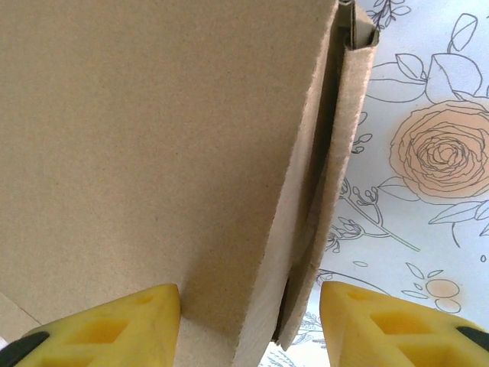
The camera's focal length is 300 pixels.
the move, not forward, that aims the claw at the paper box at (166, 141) (cm)?

2.6 centimeters to the left, 4.5 centimeters up

In this picture, how far from the camera is the paper box (cm)?

9.2 centimeters

